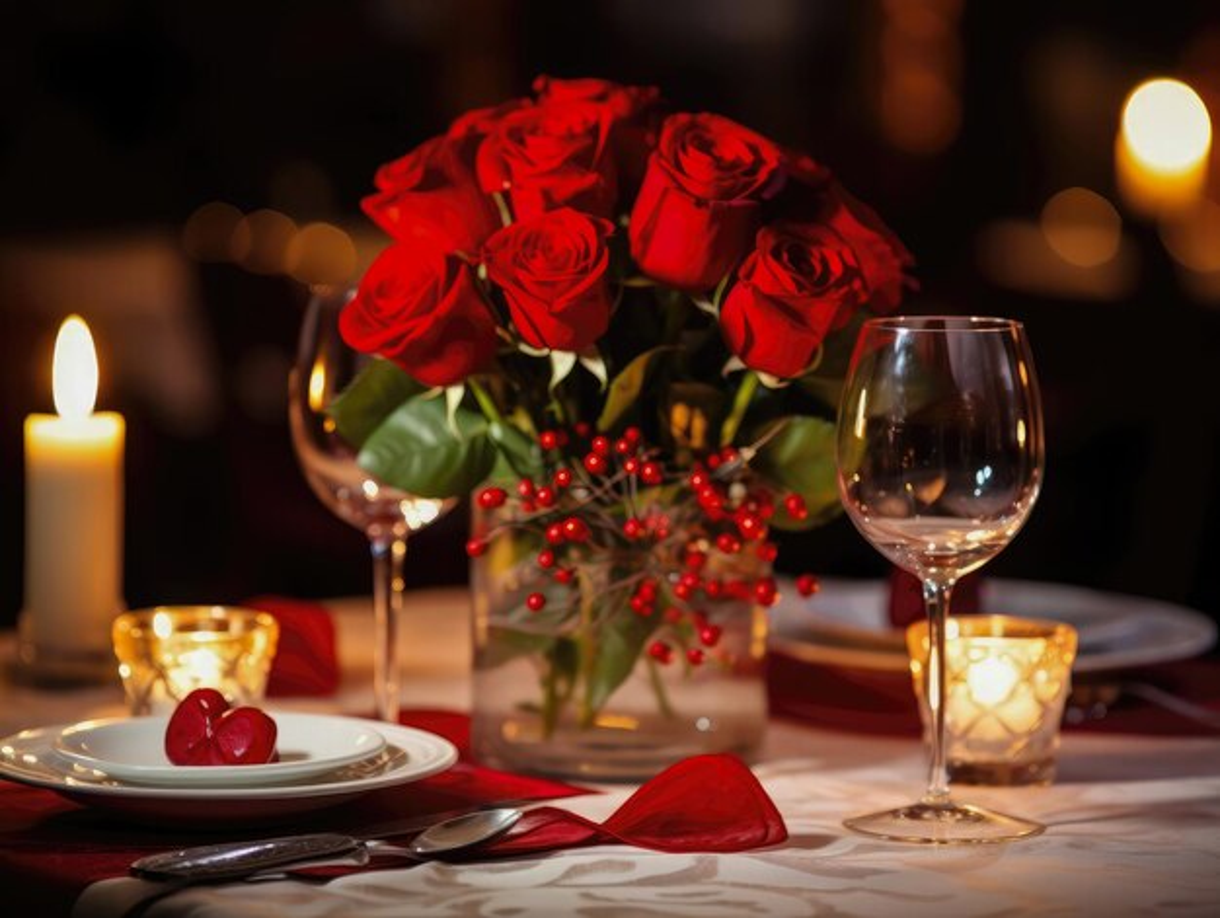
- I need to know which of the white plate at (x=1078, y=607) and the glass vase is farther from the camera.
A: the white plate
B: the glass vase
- A
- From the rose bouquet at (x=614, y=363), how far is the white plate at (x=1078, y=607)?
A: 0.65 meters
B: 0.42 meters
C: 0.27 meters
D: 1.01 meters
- B
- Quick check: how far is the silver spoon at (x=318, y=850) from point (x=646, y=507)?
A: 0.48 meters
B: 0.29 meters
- B
